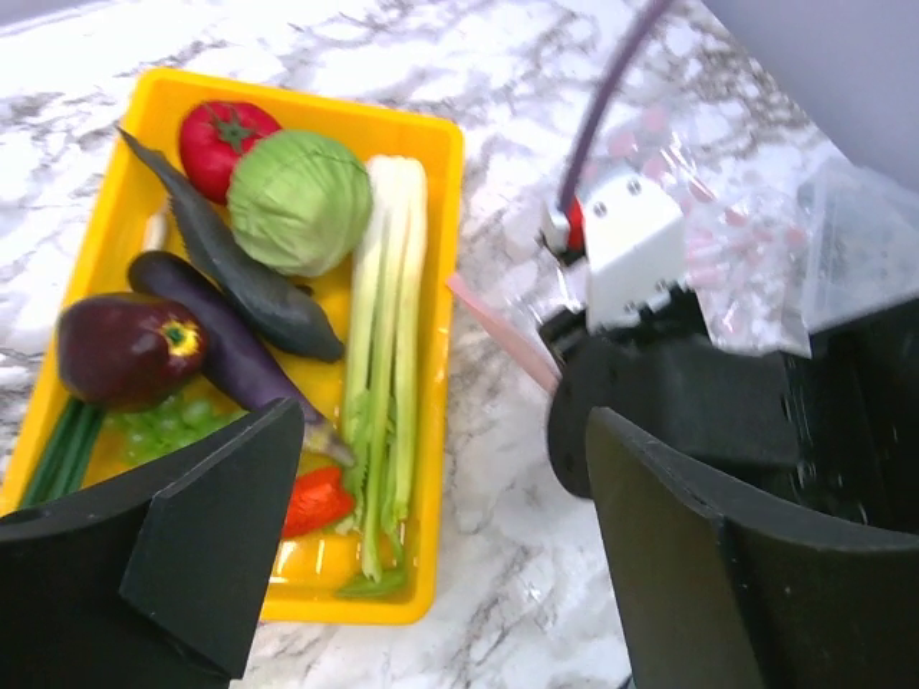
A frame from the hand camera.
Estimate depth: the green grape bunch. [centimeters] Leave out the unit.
35.7

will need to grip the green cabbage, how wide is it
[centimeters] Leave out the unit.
9.0

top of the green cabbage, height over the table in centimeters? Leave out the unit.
11.5

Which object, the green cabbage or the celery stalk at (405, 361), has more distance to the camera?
celery stalk

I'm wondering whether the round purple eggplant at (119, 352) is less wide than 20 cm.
yes

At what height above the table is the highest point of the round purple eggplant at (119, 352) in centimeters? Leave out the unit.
11.1

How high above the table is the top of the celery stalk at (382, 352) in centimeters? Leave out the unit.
4.4

